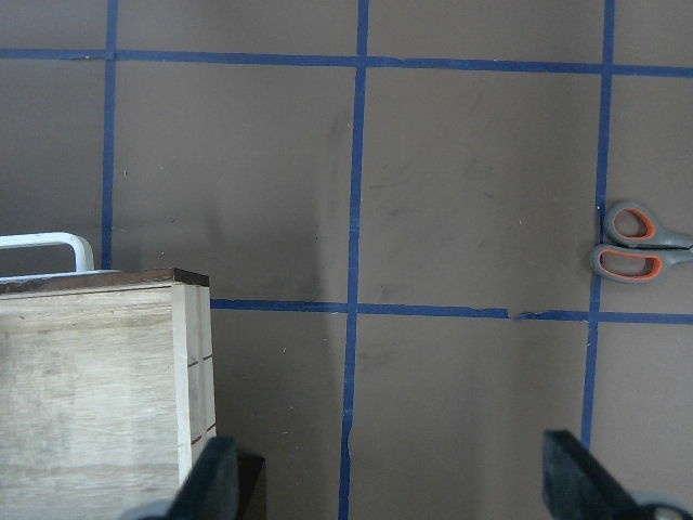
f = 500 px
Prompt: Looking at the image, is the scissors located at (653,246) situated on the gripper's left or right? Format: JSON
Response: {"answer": "right"}

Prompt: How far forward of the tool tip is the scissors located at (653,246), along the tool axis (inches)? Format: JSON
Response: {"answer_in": 13.4}

